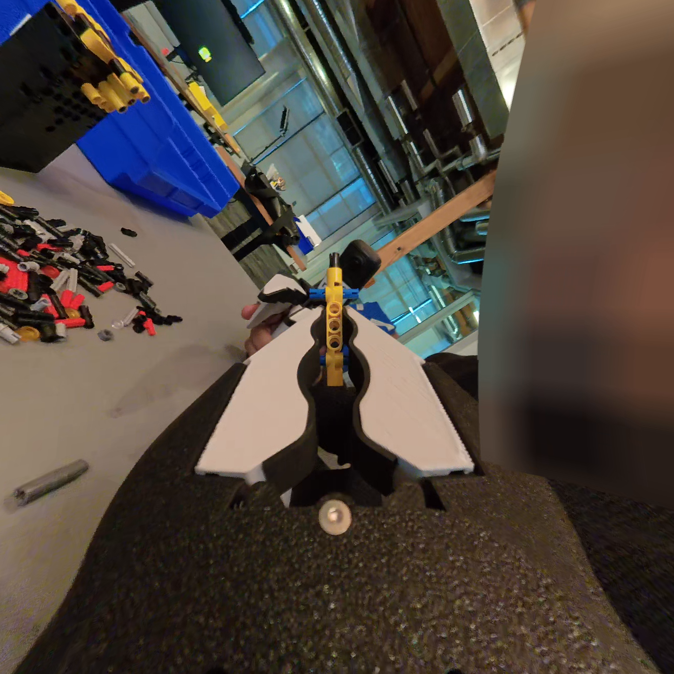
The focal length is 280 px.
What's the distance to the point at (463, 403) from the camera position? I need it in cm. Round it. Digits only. 8
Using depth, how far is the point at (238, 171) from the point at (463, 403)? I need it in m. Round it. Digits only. 1.78
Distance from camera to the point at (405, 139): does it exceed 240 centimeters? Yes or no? Yes
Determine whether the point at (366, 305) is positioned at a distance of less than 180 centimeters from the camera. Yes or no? No
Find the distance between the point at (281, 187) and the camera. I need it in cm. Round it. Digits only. 240
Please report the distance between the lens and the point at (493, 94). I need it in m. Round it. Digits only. 2.11
